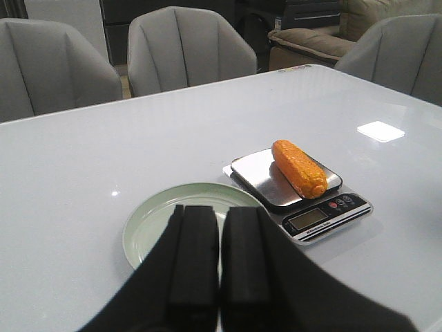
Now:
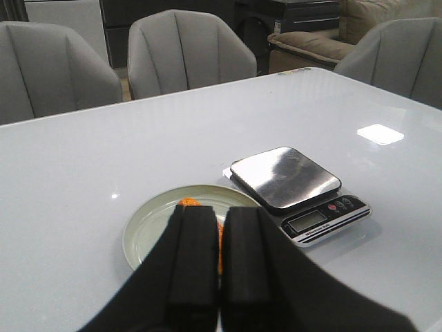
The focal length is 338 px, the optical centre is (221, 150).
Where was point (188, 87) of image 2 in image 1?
[188, 84]
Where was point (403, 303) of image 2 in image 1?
[404, 302]
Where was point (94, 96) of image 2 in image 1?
[94, 93]
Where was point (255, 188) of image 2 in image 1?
[256, 186]
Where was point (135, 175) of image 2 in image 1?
[135, 173]
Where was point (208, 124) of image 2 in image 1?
[208, 122]
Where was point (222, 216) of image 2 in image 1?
[222, 214]
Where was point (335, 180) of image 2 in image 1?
[335, 177]
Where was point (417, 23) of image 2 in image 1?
[418, 20]
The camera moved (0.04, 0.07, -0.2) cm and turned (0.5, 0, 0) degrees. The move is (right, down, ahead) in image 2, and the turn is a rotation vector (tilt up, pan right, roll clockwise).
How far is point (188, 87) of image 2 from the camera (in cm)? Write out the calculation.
Same point in image 1: (188, 84)
Lens distortion: small
With the camera's turn undone = (188, 84) rotated by (-0.5, 0, 0) degrees = (188, 87)
Parallax in x = 188 - 188 = 0 px, too small to triangulate
Depth ≈ 129.9 cm
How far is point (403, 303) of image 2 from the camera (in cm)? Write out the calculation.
Same point in image 1: (404, 302)
Lens distortion: small
With the camera's turn undone = (404, 302) rotated by (-0.5, 0, 0) degrees = (405, 306)
Parallax in y = 306 - 303 = 3 px, too small to triangulate
Depth ≈ 38.9 cm
